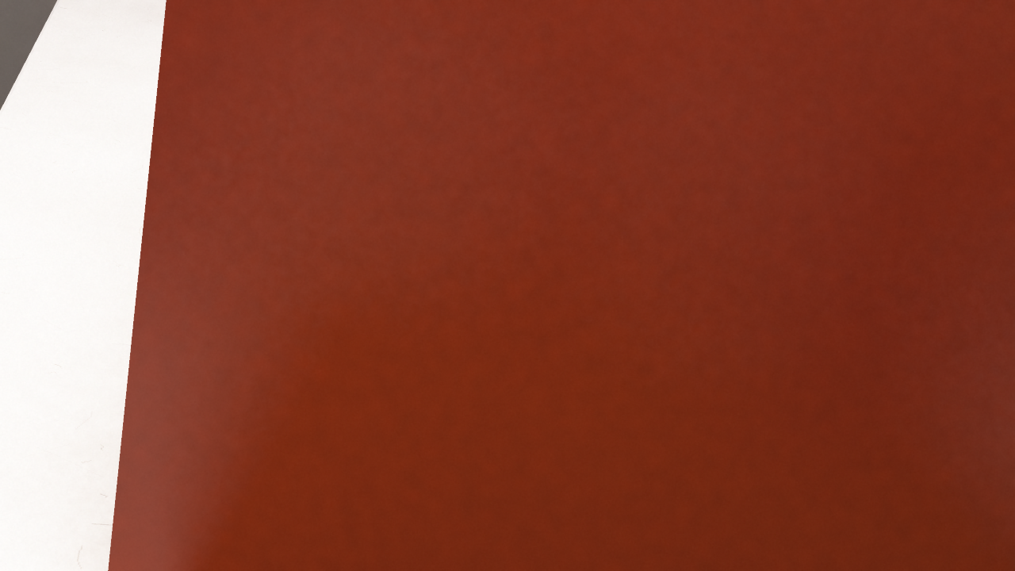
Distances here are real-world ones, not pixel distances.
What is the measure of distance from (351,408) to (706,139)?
0.09m

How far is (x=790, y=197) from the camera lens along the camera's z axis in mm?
243

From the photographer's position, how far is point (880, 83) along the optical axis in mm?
234

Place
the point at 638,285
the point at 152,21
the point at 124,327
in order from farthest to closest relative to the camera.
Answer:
the point at 152,21
the point at 124,327
the point at 638,285

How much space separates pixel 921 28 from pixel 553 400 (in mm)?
102

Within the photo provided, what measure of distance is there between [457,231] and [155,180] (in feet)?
0.19

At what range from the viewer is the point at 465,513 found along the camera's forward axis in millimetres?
276

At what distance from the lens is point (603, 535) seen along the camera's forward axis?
278 mm

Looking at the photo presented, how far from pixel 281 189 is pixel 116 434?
14.0 cm

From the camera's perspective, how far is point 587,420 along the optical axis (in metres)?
0.27

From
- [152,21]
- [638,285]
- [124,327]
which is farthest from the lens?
[152,21]

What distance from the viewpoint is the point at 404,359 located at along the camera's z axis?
10.22 inches

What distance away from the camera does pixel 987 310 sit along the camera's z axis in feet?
0.83

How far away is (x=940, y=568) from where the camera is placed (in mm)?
281

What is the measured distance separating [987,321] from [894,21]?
6.6 centimetres

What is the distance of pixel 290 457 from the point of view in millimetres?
270

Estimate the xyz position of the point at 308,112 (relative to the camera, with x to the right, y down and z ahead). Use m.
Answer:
(-0.037, -0.032, 0.237)

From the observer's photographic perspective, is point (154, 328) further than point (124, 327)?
No

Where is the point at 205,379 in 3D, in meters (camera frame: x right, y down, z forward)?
(-0.062, 0.019, 0.262)

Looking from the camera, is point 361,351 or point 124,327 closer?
point 361,351

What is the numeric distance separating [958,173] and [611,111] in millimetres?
67

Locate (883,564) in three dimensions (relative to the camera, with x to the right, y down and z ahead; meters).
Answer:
(0.083, 0.062, 0.280)
